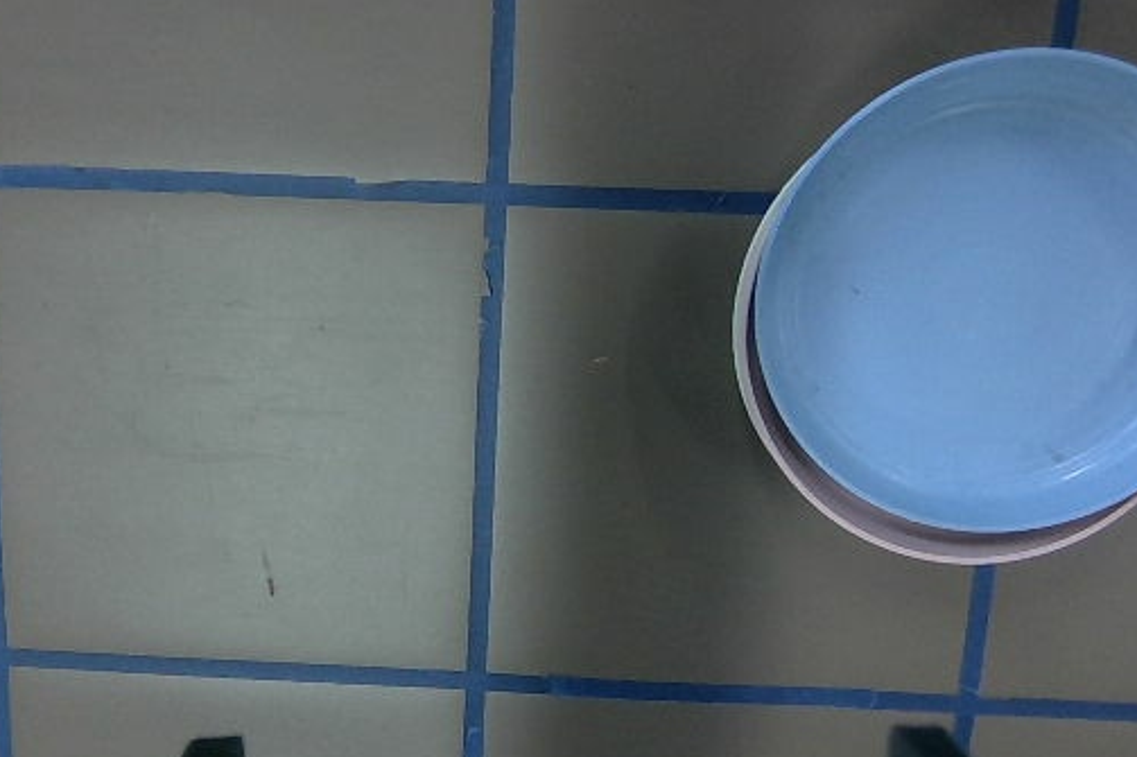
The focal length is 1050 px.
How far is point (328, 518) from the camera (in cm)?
50.9
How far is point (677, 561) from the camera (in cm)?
50.7
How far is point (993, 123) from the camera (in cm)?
44.4
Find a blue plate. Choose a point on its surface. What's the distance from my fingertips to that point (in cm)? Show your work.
Where the fingertips would meet: at (559, 754), depth ~ 16.0 cm
Blue plate: at (977, 290), depth ~ 47.1 cm
Ahead = object depth - fingertip depth = 47.1 - 16.0 = 31.1 cm
Right of the fingertips ~ 21.1 cm
Down from the fingertips ~ -9.6 cm
Distance = sqrt(ahead**2 + right**2 + down**2) = sqrt(31.1**2 + 21.1**2 + (-9.6)**2) = 38.8 cm
